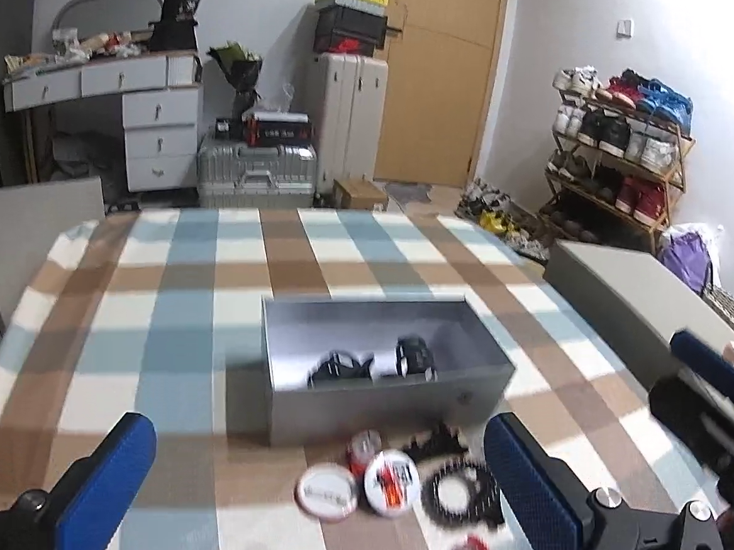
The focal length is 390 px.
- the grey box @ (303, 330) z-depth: 33 centimeters.
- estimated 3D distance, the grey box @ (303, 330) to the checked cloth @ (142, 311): 18 centimeters.
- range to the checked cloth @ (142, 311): 37 centimeters.
